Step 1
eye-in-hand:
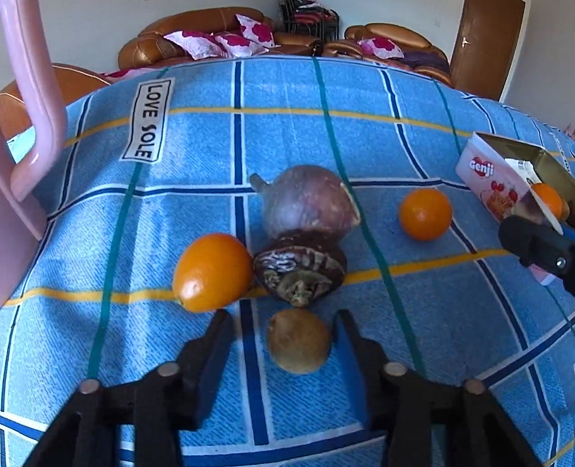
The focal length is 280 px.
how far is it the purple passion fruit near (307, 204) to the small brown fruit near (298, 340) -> About 2.3 inches
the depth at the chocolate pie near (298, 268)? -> About 4.4 inches
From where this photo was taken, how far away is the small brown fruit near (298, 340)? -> About 3.9 inches
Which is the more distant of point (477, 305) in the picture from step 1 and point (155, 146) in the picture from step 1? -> Point (155, 146) in the picture from step 1
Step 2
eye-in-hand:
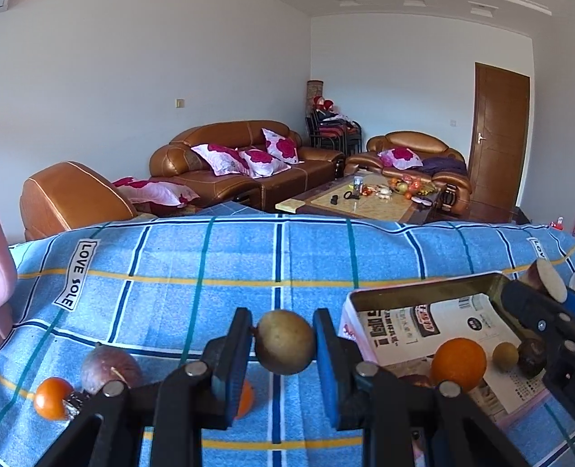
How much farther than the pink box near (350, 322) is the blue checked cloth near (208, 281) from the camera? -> About 2.6 inches
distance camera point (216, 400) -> About 2.5 inches
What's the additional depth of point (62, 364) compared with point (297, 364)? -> About 2.5 inches
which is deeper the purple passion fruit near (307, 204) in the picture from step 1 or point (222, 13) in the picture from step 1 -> Point (222, 13) in the picture from step 1
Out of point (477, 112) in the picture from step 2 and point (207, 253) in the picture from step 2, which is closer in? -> Point (207, 253) in the picture from step 2
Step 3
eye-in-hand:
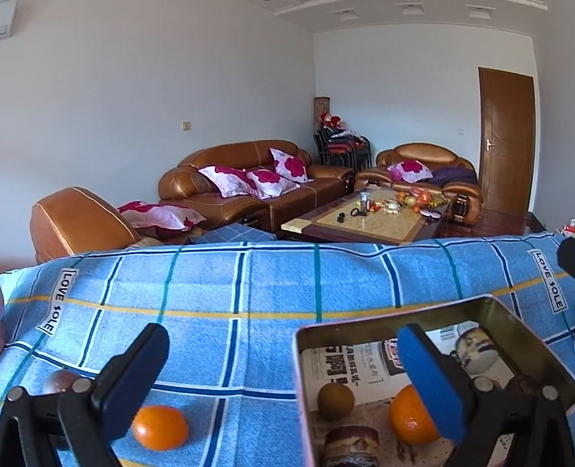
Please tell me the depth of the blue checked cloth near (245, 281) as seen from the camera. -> About 10.6 inches
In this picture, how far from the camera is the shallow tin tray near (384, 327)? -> About 8.2 inches
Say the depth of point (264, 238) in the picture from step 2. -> About 11.5 inches
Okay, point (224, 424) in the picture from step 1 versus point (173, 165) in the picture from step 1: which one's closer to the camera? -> Point (224, 424) in the picture from step 1
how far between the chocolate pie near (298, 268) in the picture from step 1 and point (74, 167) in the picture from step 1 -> About 8.4 inches
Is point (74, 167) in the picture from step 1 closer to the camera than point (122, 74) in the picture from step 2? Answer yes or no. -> Yes
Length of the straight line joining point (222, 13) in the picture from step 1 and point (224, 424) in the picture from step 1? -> About 121.1 inches
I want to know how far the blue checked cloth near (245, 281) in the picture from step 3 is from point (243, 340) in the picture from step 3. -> About 2.3 inches
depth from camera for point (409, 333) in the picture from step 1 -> About 4.9 inches
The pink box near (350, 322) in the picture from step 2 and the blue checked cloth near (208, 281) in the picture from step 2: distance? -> About 5.6 inches
